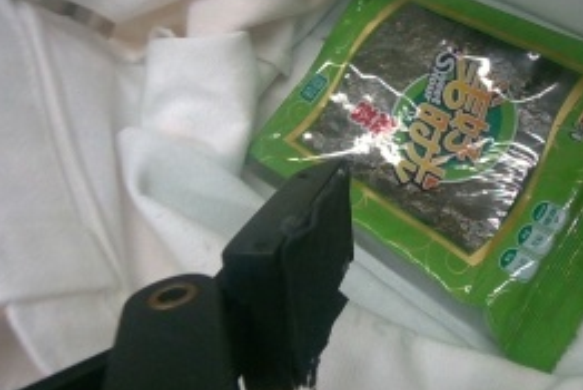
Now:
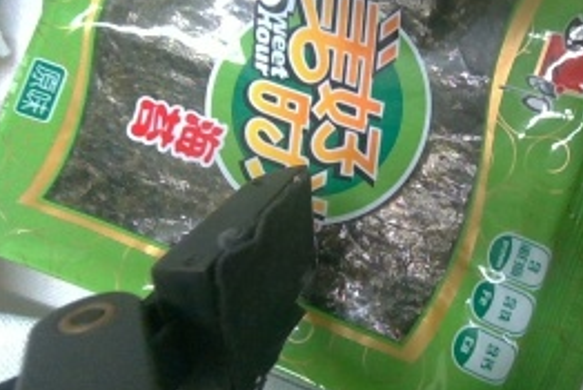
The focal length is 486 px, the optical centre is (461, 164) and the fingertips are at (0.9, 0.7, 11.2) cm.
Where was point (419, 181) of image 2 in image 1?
[501, 167]
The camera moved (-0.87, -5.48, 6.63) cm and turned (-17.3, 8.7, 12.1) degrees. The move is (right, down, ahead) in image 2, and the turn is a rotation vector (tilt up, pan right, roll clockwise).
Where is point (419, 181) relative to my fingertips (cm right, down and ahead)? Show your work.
In image 1: (501, 167)
Lens distortion: small
Corrected for the turn = (501, 167) rotated by (17.3, -8.7, -12.1) degrees = (411, 16)
Parallax in y = 16 − 181 = -165 px
Pixels from centre = 16 − 164 = -148 px
Depth = (focal length × move down − pixels from centre × move ahead) / parallax = (486 × (-5.48) − (-148) × 6.63) / (-165) = (-2663.28 − (-981.24)) / (-165) = -1682.04 / (-165) = 10.2 cm
Right of the camera = (x − centre x) × depth / focal length = (419 − 461) × 10.2 / 486 = -0.9 cm
Down from the camera = (y − centre y) × depth / focal length = (181 − 164) × 10.2 / 486 = 0.4 cm
Offset = (right, down, depth) − fingertips = (-0.9, 0.4, 10.2) − (0.9, 0.7, 11.2) = (-1.8, -0.3, -1.0) cm
Between the fingers? yes
